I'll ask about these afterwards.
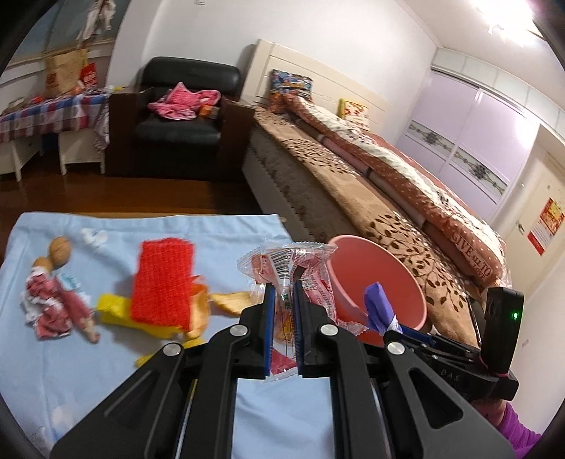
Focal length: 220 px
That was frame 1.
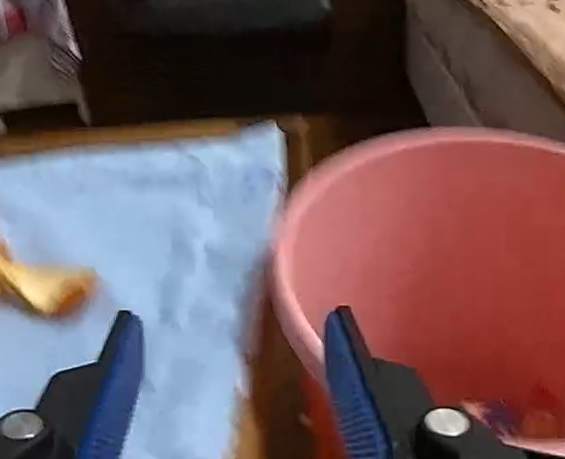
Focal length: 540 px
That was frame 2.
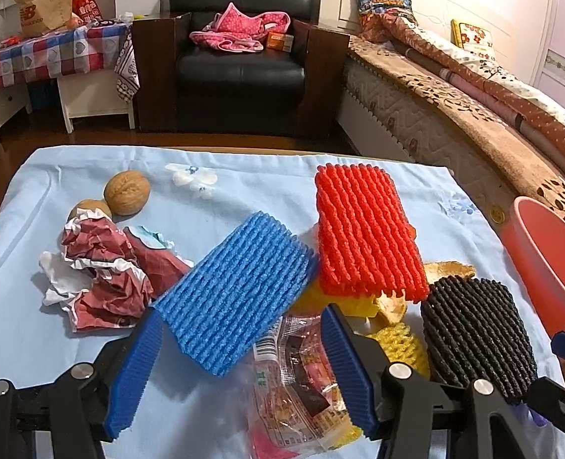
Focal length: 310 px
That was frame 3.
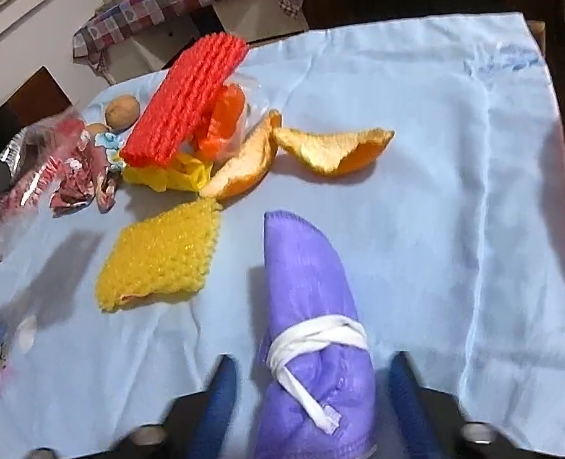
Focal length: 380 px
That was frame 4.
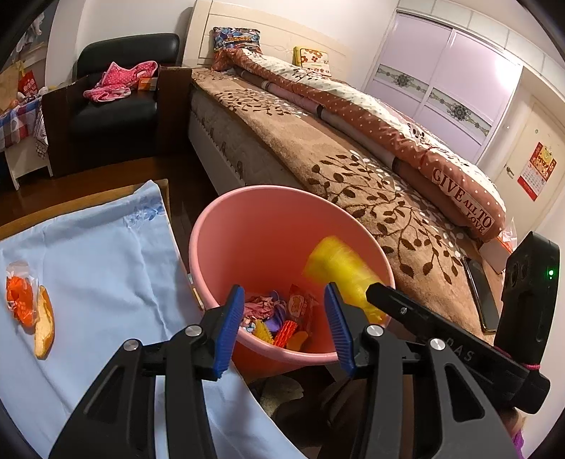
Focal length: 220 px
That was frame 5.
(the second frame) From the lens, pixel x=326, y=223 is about 279 mm away.
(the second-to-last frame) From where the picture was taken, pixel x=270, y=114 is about 222 mm away.
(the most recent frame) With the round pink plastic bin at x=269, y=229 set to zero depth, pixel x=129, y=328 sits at -165 mm.
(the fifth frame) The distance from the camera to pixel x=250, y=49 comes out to 1207 mm.
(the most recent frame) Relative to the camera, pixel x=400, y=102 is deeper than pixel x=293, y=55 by 535 mm.
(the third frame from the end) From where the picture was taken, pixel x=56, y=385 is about 56 mm away.
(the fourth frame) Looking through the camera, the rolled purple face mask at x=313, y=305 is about 125 mm away.
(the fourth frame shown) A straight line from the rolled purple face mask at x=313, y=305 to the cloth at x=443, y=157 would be 107 mm long.
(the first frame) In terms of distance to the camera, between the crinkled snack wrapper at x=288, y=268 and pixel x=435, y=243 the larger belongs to pixel x=435, y=243.
